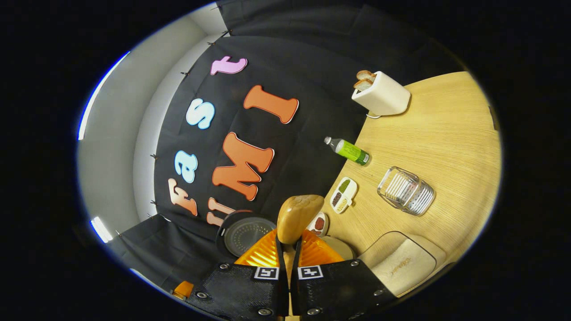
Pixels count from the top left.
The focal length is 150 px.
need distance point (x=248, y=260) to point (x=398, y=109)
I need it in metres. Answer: That's roughly 0.552 metres.
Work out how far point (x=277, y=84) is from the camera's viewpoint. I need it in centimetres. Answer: Close to 65.6 centimetres.
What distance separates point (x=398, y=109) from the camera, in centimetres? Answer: I'd say 33.9 centimetres.
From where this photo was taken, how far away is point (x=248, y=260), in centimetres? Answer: I'd say 7.7 centimetres.
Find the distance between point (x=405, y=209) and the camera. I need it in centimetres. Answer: Roughly 19.7 centimetres from the viewpoint.
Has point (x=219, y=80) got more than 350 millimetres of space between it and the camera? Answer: yes
